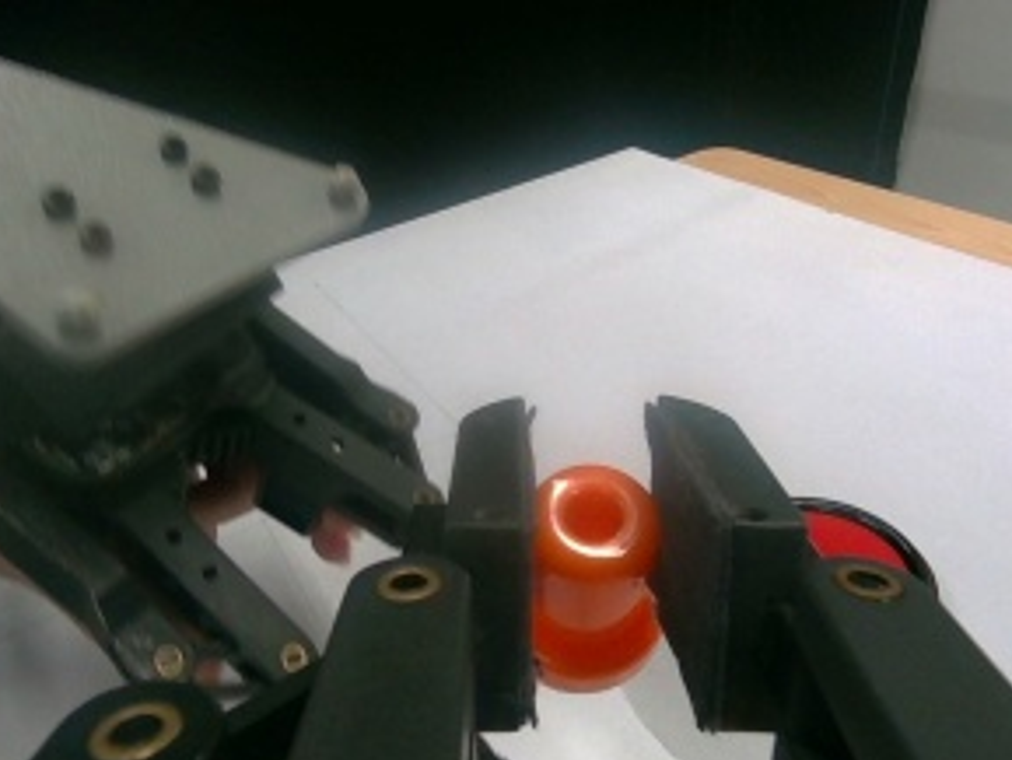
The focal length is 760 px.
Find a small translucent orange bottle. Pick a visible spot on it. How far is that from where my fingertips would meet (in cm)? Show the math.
Where the fingertips would meet: pixel (584, 464), depth ≈ 11.2 cm
Small translucent orange bottle: pixel (593, 506), depth ≈ 9.6 cm
Ahead = object depth - fingertip depth = 9.6 - 11.2 = -1.6 cm
Right of the fingertips ≈ 0.0 cm
Down from the fingertips ≈ 0.4 cm
Distance = √(ahead² + right² + down²) = √((-1.6)² + 0.0² + 0.4²) = 1.6 cm
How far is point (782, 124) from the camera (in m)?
1.279
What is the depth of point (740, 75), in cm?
116.3
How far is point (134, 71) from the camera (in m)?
0.648
